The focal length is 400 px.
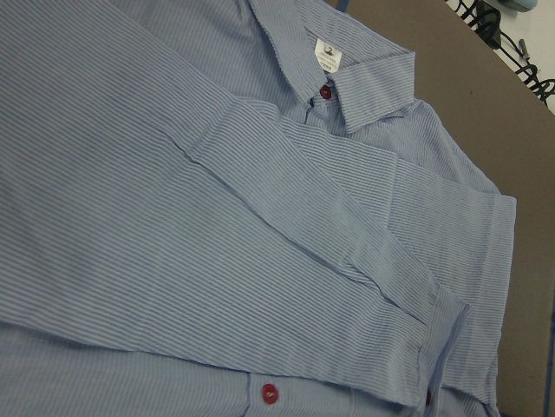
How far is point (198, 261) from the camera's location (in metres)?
0.255

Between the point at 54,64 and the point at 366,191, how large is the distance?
9.45 inches

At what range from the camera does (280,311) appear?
28.0 cm

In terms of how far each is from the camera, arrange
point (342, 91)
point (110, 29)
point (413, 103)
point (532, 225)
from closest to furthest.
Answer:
point (110, 29)
point (342, 91)
point (413, 103)
point (532, 225)

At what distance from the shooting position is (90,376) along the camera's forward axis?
0.712ft

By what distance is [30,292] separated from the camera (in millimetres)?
206

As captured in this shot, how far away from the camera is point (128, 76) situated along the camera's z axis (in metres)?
0.251

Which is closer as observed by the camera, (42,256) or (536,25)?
(42,256)

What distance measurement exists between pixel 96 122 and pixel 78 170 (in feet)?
0.102

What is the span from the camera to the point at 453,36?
0.448 m

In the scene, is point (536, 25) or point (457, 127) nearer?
point (457, 127)

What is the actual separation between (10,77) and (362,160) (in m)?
0.251

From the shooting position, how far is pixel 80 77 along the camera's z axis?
0.237m

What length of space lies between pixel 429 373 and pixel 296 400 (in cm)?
13.2

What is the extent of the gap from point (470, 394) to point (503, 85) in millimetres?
356

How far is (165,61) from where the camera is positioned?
26.5cm

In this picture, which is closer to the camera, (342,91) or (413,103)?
(342,91)

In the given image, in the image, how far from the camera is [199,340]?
0.248 meters

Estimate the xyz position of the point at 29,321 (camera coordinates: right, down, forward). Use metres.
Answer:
(-0.126, 0.056, 0.204)

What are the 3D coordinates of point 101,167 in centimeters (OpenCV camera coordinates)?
(-10.2, -2.5, 23.5)

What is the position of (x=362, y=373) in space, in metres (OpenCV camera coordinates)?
(0.063, 0.120, 0.299)

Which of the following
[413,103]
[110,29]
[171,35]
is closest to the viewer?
[110,29]

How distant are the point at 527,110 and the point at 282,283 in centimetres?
42.5
